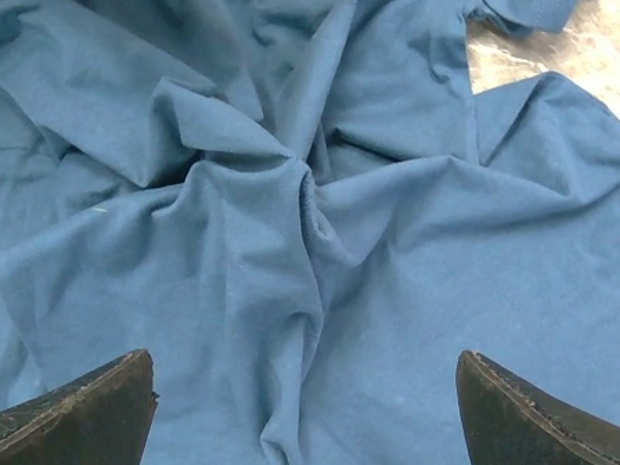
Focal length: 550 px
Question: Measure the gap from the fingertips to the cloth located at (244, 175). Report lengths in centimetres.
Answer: 11.2 cm

